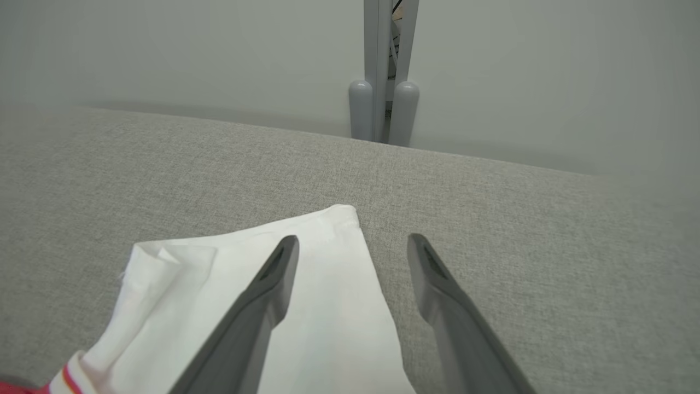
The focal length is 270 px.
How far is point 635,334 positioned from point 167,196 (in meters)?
0.266

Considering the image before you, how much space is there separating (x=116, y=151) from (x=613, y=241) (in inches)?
13.66

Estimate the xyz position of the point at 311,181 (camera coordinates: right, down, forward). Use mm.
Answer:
(-25, -24, 177)

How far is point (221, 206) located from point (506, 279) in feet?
0.545

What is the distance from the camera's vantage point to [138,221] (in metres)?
0.164

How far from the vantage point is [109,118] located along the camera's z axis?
0.246 m

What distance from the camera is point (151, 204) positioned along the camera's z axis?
0.564 ft

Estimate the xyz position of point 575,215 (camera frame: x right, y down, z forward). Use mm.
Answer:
(132, -1, 153)

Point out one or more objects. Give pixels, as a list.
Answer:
- grey post [384, 71]

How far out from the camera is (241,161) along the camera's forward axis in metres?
0.193

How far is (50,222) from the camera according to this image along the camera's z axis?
17.0 cm

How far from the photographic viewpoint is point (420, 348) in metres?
0.119

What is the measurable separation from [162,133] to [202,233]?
0.411ft

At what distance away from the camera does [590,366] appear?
0.356 ft

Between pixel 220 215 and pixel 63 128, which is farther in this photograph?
pixel 63 128

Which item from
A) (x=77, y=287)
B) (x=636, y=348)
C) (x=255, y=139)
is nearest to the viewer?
(x=636, y=348)

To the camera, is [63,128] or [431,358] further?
[63,128]

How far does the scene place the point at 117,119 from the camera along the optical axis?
24.4 centimetres
